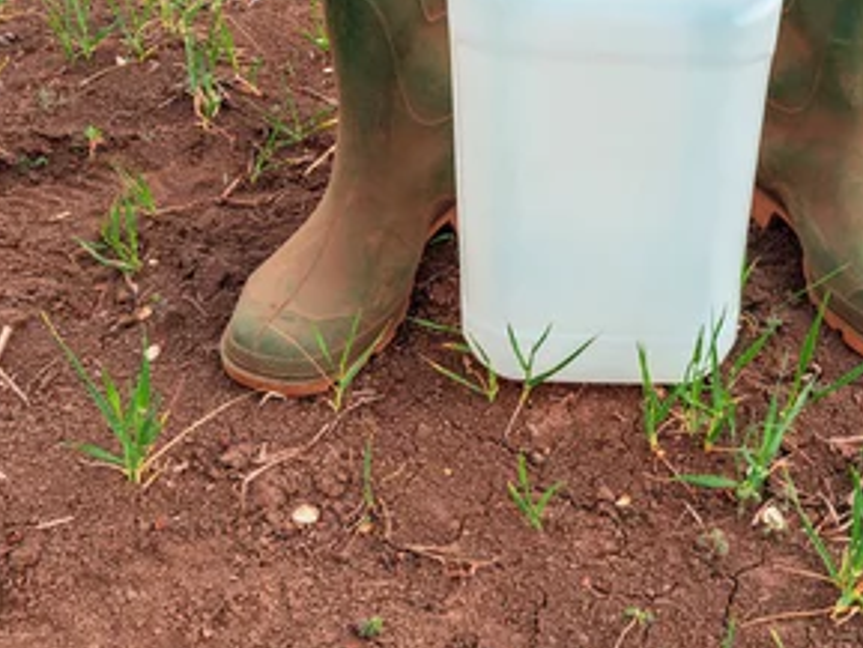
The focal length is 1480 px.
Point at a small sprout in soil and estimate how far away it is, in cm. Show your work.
Pixel: (771, 422)
Endpoints: (712, 488), (822, 312)
Size in the image = sqrt((822 - 712)^2 + (488 - 312)^2) = 208 px
True size ≈ 10.9 cm
Depth = focal length * true size / size in the image = 1480 * 10.9 / 208 = 77.6 cm
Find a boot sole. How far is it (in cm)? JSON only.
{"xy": [849, 332], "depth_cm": 88.2}
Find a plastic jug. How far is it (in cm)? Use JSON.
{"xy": [607, 117], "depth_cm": 75.6}
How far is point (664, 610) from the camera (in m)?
0.726
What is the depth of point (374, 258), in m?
0.860
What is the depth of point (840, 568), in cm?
73.3
